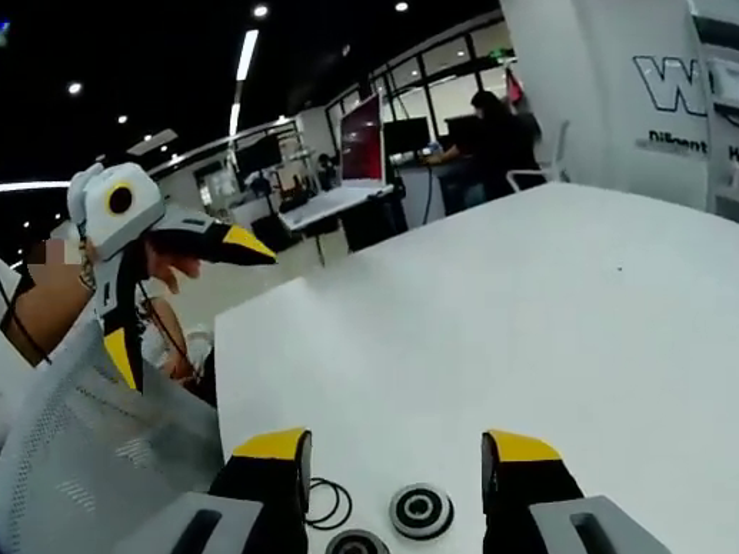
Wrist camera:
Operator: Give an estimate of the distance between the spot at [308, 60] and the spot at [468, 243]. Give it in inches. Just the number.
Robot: 153.7
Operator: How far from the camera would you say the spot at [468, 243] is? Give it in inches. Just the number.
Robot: 23.4
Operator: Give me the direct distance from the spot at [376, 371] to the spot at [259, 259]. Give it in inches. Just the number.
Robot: 7.1
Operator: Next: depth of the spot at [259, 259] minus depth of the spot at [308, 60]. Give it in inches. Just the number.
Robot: -115.2
